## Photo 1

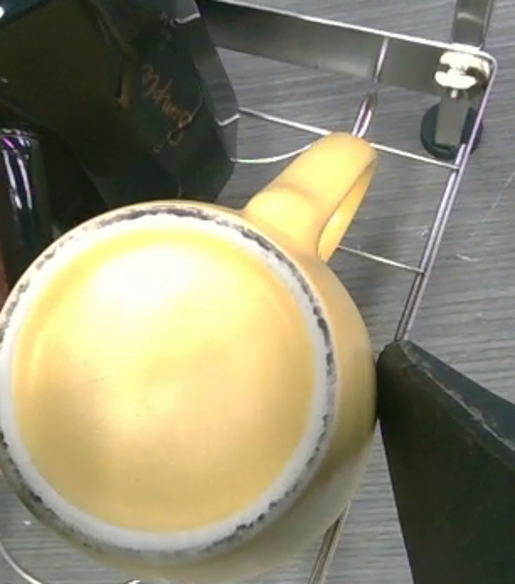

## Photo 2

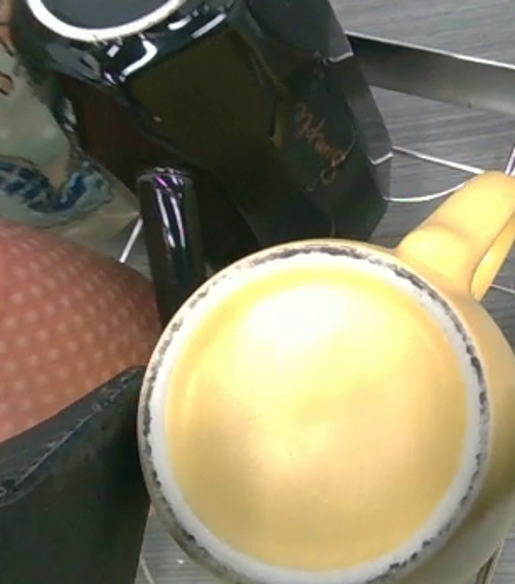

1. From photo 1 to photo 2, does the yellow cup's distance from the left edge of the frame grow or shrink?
Grow.
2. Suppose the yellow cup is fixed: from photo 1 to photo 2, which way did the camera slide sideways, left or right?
Left.
